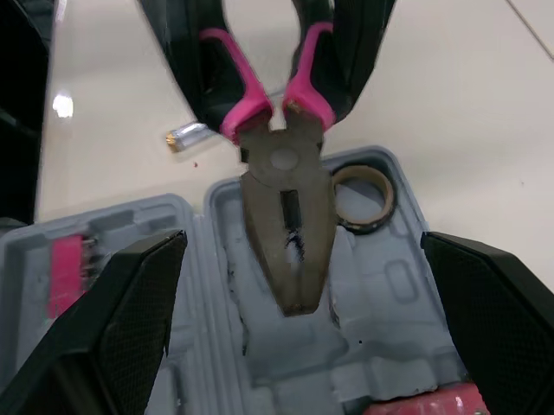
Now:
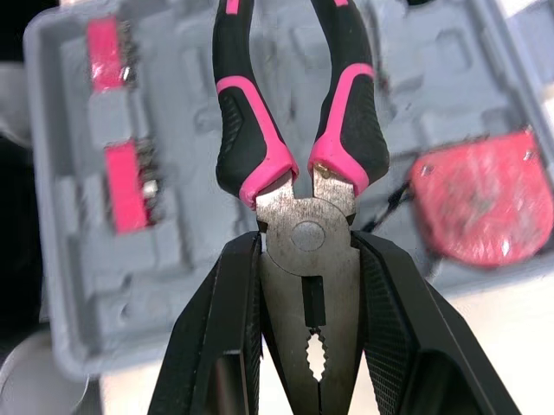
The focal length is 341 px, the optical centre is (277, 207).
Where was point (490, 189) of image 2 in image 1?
out of view
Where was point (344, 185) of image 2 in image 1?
moved
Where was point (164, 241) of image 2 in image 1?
out of view
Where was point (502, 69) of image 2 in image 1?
hidden
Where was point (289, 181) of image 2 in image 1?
moved
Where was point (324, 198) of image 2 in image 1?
moved
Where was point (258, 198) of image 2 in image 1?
moved
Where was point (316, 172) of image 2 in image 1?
moved
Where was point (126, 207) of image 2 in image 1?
out of view
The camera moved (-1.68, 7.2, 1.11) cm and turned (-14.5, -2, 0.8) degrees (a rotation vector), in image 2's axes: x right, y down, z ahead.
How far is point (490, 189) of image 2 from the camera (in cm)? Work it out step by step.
In image 1: out of view, so can't triangulate
Depth by eye ≈ 14.9 cm
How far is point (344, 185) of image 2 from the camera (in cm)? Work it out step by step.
In image 1: it moved, so can't triangulate
Depth by eye ≈ 8.8 cm
